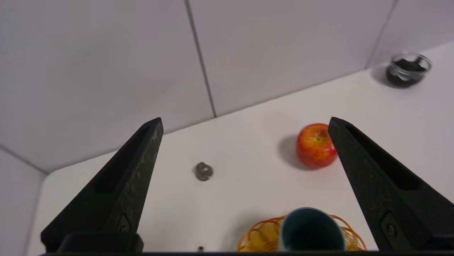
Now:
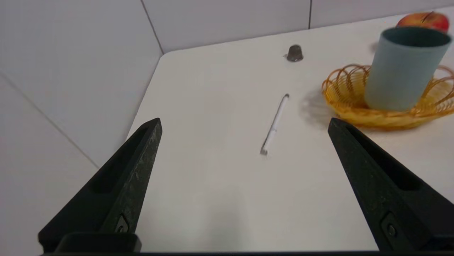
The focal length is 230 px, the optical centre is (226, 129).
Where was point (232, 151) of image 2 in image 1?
out of view
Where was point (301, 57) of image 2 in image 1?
[211, 174]
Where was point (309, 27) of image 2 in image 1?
[215, 115]
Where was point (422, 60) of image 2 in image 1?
out of view
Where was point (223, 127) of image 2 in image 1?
out of view
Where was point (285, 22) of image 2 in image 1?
[188, 120]
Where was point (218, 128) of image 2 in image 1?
out of view
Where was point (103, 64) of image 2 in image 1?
out of view
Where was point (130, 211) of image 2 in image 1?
on the gripper
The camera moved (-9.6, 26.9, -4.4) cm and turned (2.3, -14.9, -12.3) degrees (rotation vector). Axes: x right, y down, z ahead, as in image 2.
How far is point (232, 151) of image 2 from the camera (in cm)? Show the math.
In image 1: out of view, so can't triangulate
Estimated depth: about 36.0 cm
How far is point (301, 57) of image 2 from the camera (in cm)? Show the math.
In image 1: (211, 174)
Lens distortion: small
Without the rotation = (211, 174) rotated by (-2.3, 14.9, 12.3) degrees = (261, 186)
Parallax in y = 186 - 57 = 129 px
Pixels from centre = 186 - 129 = 57 px
Depth = (focal length * move down - pixels from centre * move ahead) / parallax = (230 * 26.9 - 57 * (-4.4)) / 129 = (6187 - (-250.8)) / 129 = 6437.8 / 129 = 49.9 cm
